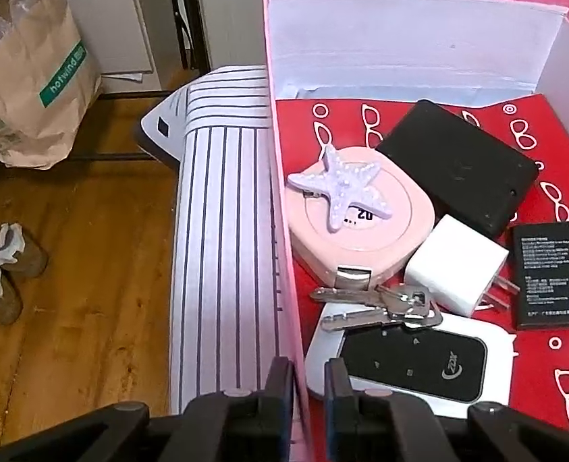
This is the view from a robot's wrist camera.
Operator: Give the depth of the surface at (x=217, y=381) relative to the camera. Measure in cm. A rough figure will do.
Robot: The surface at (x=217, y=381) sits about 25 cm away.
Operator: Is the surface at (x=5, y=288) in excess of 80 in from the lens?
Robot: No
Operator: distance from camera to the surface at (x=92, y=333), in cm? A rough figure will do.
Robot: Roughly 97 cm from the viewpoint.
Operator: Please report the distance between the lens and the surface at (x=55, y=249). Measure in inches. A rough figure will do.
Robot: Estimated at 43 in.
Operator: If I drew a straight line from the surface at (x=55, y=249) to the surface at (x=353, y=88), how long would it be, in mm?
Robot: About 965 mm, straight-line.
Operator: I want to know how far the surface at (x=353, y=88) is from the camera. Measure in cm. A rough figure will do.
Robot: The depth is 33 cm.
